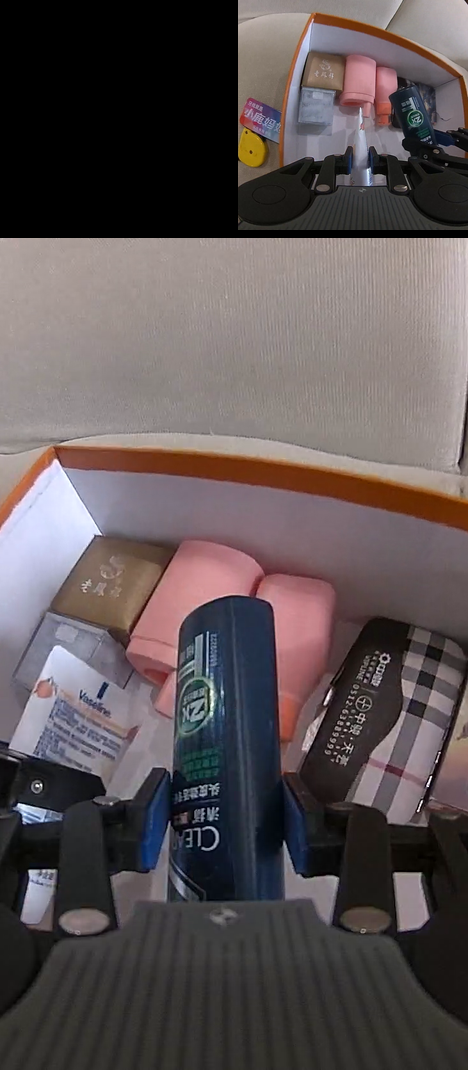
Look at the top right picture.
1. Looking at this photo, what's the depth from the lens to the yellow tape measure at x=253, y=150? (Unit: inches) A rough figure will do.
5in
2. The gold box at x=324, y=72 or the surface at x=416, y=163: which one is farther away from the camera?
the gold box at x=324, y=72
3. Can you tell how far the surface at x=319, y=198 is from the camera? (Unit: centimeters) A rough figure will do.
5cm
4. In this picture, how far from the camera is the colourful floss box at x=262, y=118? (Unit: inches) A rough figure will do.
6in
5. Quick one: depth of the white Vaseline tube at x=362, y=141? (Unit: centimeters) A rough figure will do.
13cm
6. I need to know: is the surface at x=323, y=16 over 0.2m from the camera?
no
